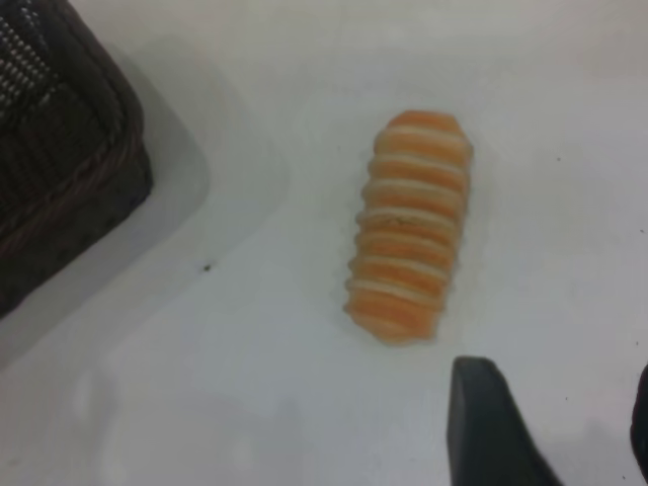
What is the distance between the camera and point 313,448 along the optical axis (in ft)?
1.215

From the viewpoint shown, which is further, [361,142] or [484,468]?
[361,142]

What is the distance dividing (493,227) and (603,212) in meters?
0.064

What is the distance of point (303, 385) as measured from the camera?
38.4 centimetres

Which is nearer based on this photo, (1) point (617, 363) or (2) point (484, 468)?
(2) point (484, 468)

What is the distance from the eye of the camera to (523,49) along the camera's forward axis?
1.389 feet

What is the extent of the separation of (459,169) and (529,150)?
0.058 metres

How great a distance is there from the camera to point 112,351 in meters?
0.426

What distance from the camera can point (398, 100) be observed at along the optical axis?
43.5 cm

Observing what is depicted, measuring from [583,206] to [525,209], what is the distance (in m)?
0.033

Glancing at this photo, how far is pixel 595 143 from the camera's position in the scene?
389 millimetres

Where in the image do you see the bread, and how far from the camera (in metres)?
(411,229), 0.356 metres

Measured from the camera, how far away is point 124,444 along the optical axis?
15.78 inches

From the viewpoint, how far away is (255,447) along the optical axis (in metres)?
0.379

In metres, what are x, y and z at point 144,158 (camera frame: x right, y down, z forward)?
(-0.121, -0.062, 0.428)

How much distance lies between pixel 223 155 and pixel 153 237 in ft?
0.259

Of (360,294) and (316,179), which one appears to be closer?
(360,294)

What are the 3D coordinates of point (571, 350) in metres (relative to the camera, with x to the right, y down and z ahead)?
(0.143, 0.058, 0.352)
